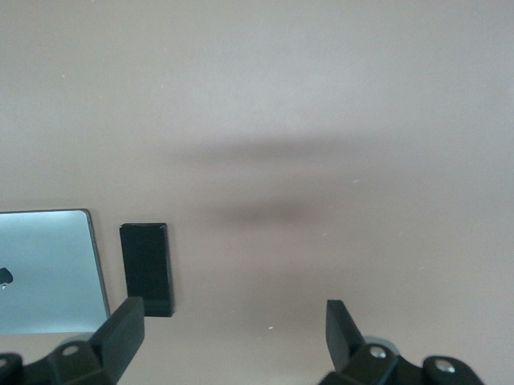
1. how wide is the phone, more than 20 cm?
No
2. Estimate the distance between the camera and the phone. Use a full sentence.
The distance from the camera to the phone is 48.3 cm.
